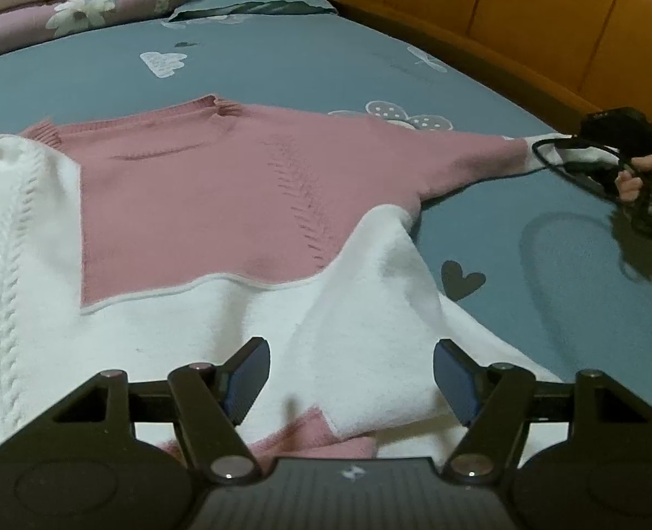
> Tell me the distance from the viewpoint to pixel column 38, row 128. (Unit: cm) Round it. Spell it out.
Thirty-two centimetres.
> how much behind pixel column 206, row 102 is pixel column 263, row 81
(Unit: cm) Round it. Spell it out.
Ten centimetres.
> how far pixel column 408, row 27 from pixel column 253, row 152
(Unit: cm) Round it. Spell it out.
Sixty-two centimetres.
> What's the depth of pixel column 12, row 125 in this frame? (Unit: cm) Round it. Spell it out.
Thirty-seven centimetres.
> How far does the camera sit from pixel column 158, row 242? (Unit: cm) Round it. Spell it out.
Twenty-seven centimetres.
> Pixel column 263, row 81 is how far from pixel column 12, row 125? (Unit: cm) Round it. Spell it out.
Thirty-four centimetres.
